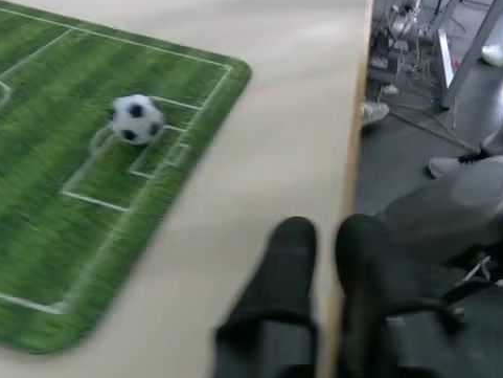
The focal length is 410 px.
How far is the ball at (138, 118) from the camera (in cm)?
18.1
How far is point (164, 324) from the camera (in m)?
0.138
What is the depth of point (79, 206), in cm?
16.6
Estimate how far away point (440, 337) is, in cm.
7.3
